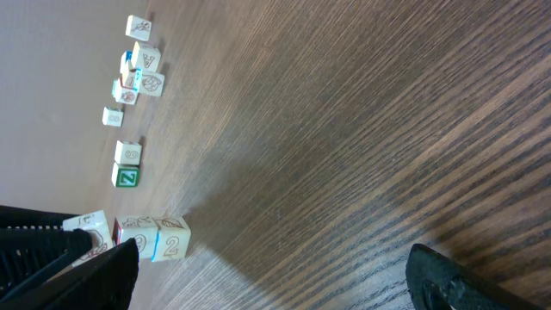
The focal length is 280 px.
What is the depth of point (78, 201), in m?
0.792
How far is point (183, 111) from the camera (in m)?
0.306
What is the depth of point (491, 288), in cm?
6.4
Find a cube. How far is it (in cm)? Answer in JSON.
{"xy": [175, 232], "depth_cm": 25.3}
